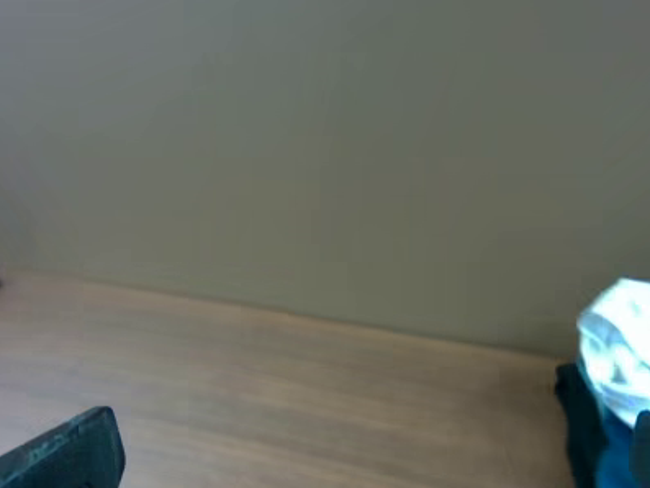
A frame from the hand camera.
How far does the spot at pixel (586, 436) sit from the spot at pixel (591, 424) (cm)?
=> Approximately 1.1 cm.
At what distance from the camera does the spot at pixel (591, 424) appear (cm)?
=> Depth: 43.1 cm.
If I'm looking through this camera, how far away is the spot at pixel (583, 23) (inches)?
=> 17.8 in, roughly.
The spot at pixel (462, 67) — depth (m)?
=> 0.511 m from the camera.
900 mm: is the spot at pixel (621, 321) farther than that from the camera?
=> No
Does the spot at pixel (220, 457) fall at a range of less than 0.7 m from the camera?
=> Yes
